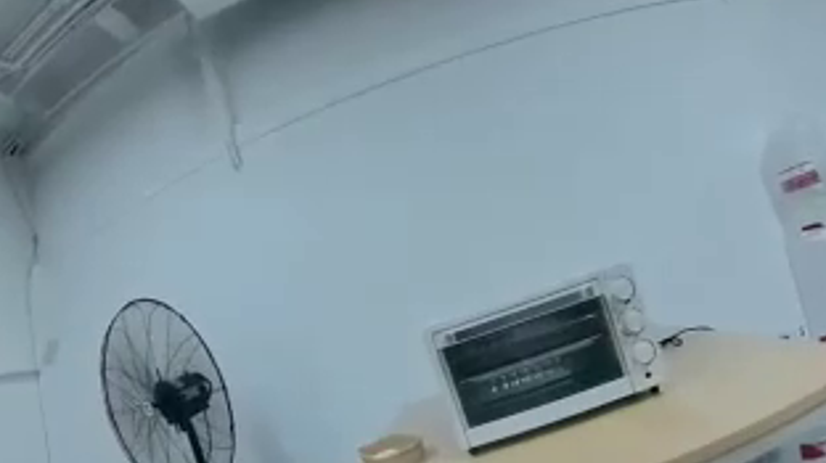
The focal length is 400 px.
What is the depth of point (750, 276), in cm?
154.7
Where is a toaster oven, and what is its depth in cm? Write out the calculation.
Position in the image: (544, 361)
Opposite edges: (450, 393), (647, 324)
Size in pixels = √((647 - 450)² + (393 - 324)²) = 209 px
Physical size ≈ 40.1 cm
Depth = focal length · physical size / size in pixels = 400 · 40.1 / 209 = 76.7 cm
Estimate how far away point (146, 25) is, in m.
1.789
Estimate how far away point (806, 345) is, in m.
0.626
